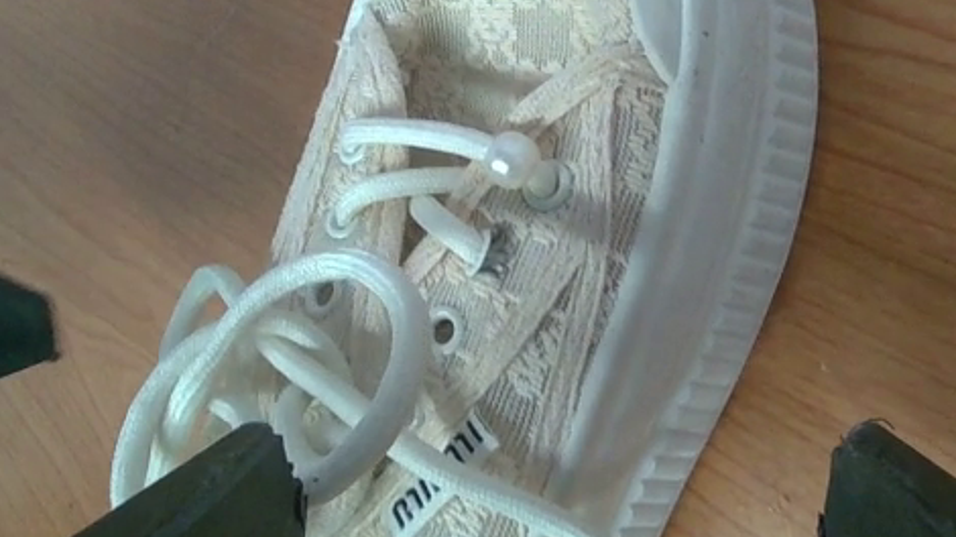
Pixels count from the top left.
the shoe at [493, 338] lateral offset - 1 cm to the left.
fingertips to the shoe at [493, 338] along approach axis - 4 cm.
